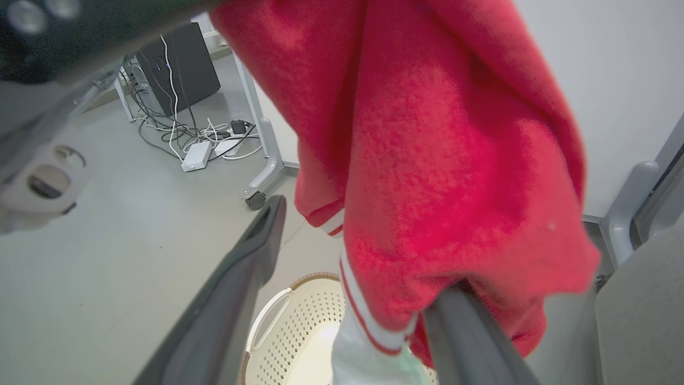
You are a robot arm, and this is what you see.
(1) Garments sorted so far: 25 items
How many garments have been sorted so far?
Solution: 25 items
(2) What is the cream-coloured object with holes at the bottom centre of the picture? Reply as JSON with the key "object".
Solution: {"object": "plastic basket"}
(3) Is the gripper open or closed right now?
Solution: Open, fingers apart
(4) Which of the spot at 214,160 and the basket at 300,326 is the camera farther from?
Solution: spot at 214,160
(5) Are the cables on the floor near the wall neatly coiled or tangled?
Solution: The cables are lying in a loose tangle on the floor.
